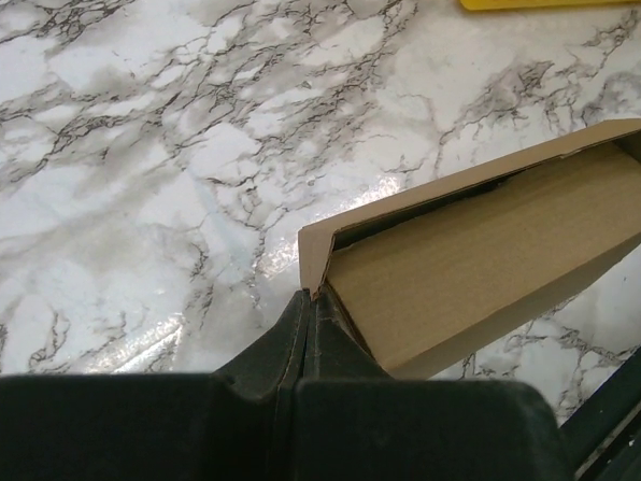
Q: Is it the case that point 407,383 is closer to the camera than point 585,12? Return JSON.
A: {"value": true}
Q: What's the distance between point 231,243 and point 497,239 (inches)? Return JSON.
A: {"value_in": 5.7}
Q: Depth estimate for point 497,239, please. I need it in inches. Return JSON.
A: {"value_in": 6.8}
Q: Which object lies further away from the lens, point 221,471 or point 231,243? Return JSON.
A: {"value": "point 231,243"}
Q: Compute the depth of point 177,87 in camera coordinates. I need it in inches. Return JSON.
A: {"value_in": 10.4}
